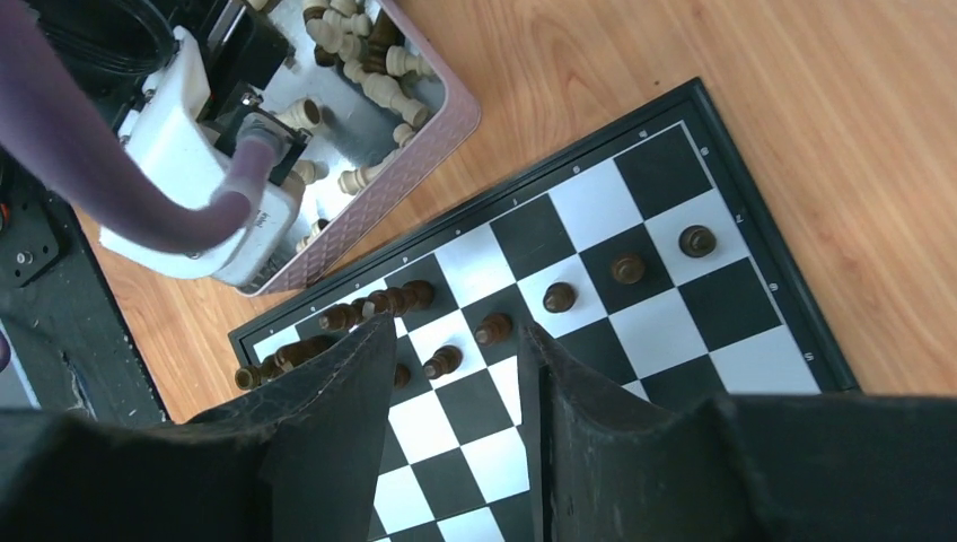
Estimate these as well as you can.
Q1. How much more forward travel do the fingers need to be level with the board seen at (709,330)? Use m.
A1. roughly 0.045 m

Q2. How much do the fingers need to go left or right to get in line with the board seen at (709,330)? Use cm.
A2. 11.9 cm right

